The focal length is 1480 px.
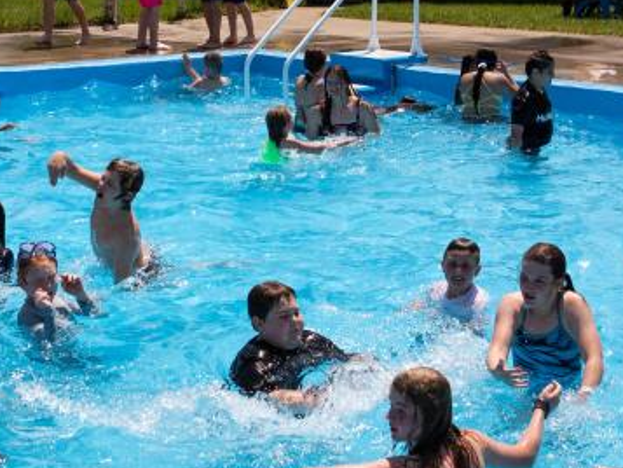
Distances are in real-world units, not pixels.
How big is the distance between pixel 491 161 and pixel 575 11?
30.1 feet

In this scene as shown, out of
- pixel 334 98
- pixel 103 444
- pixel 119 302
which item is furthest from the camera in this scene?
pixel 334 98

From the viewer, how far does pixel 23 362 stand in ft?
25.4

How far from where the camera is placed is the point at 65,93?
16724 mm

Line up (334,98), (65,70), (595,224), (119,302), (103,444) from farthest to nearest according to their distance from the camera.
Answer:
1. (65,70)
2. (334,98)
3. (595,224)
4. (119,302)
5. (103,444)

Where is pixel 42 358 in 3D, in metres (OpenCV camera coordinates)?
(-1.40, 0.65, 7.76)

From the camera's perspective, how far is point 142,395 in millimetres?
7455

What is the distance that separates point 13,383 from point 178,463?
1.28m

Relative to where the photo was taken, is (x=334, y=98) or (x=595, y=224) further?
(x=334, y=98)

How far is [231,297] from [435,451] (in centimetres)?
388

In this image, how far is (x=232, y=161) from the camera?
43.8ft

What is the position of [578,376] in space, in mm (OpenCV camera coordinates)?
(1243, 660, 6964)

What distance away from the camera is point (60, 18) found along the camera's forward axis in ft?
69.8

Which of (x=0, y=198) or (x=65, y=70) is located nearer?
(x=0, y=198)

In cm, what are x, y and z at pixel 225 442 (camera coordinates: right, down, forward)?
(-39, 94, 675)

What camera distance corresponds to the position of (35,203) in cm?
1198

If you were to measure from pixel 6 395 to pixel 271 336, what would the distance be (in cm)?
151

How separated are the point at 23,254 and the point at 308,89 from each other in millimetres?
5911

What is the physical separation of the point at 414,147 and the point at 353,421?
711 centimetres

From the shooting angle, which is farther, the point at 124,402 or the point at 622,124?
the point at 622,124

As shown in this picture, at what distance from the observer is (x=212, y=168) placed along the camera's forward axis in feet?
43.0

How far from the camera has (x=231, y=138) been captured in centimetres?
1435

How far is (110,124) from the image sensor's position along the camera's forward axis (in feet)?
50.3
